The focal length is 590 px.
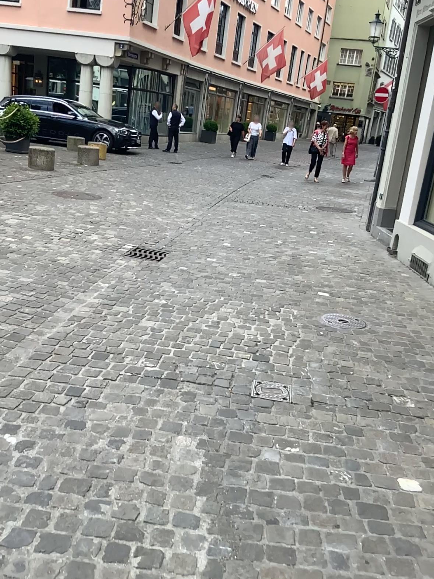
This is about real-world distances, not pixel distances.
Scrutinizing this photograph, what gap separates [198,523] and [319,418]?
1025mm

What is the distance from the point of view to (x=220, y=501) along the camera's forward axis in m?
2.15

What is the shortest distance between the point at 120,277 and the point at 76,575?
11.0 ft

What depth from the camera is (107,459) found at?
232 cm

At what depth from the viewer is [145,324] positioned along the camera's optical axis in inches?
153

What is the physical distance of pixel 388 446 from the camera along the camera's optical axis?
105 inches

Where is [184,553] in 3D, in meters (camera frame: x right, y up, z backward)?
(-0.10, -0.83, -1.87)

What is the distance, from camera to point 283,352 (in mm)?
3675

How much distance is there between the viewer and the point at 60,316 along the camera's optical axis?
3.86 m

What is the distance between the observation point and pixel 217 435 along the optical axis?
8.57 feet

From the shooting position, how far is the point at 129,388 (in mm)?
2965

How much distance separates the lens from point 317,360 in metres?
3.59

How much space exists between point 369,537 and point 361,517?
0.10m

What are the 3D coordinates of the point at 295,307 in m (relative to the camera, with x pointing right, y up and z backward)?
(0.61, -0.15, -4.61)

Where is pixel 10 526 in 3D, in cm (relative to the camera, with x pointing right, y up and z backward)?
(-66, -76, -190)

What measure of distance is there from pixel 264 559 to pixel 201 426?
843 mm
